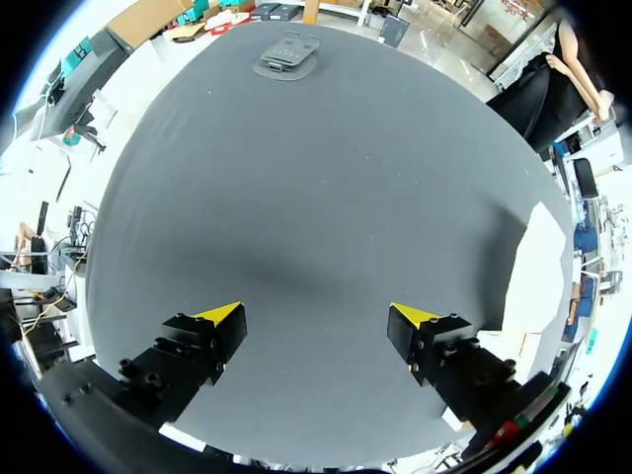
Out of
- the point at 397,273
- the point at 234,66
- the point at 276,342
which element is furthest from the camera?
the point at 234,66

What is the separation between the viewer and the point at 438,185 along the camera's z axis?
0.705 ft

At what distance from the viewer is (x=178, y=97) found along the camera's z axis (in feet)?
0.645

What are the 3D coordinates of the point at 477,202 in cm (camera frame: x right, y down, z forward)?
(21.6, -3.9, 22.0)

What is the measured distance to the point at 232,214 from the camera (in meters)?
0.183

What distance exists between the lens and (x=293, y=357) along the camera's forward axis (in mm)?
168

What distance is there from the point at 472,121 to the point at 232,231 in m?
0.403

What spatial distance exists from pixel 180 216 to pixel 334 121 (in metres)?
0.194

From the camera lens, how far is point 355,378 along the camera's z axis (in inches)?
6.68

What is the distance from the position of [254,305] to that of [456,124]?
0.367 m

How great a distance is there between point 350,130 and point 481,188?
0.670 ft

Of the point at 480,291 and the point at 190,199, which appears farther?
the point at 480,291

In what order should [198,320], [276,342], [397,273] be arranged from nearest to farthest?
[198,320]
[276,342]
[397,273]

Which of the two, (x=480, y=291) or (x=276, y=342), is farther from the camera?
(x=480, y=291)

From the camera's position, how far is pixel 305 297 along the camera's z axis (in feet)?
0.586

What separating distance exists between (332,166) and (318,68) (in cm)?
16.5

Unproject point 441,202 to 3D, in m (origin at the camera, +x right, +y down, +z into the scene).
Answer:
(0.145, -0.034, 0.211)

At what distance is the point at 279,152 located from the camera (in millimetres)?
198

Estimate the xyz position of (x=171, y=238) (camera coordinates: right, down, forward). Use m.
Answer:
(-0.146, 0.007, 0.172)

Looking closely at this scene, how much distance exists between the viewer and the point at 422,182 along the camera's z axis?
21.2 centimetres

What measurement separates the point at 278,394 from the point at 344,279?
137mm

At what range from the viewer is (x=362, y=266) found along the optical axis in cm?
18.9

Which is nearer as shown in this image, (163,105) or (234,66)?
(163,105)
